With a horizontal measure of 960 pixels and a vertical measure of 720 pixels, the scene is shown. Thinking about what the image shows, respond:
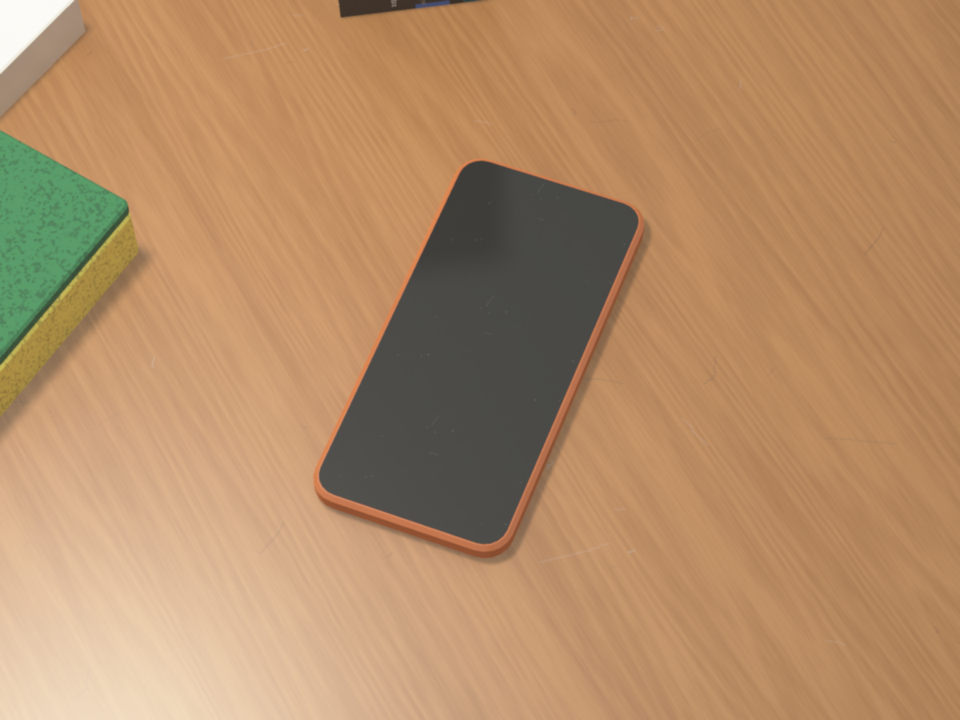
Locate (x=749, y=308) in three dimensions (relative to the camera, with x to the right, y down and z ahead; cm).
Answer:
(9.7, -1.9, 103.5)

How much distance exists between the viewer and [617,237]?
1.042 m

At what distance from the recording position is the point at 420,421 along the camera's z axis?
1005 mm

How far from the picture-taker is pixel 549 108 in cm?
108.2

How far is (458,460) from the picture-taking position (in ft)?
3.271

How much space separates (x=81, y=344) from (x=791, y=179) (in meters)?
0.268

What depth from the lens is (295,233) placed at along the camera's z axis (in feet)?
3.467

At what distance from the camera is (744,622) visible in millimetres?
972

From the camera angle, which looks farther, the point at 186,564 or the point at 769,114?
the point at 769,114

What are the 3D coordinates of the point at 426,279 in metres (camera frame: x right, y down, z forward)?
(-0.020, -0.029, 1.035)

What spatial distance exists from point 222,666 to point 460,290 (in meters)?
0.165

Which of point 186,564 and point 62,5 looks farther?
point 62,5

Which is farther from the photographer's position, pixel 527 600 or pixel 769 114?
pixel 769 114

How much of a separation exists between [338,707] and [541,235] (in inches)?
7.68

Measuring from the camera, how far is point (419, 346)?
1021 mm

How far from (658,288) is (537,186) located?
0.060 m

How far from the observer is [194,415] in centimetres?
101.8

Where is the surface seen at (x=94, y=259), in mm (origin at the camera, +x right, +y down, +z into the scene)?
(-138, -36, 1023)

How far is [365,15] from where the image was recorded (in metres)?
1.107

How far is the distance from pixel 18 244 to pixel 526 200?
0.185 m

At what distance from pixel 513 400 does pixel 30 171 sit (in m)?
0.194
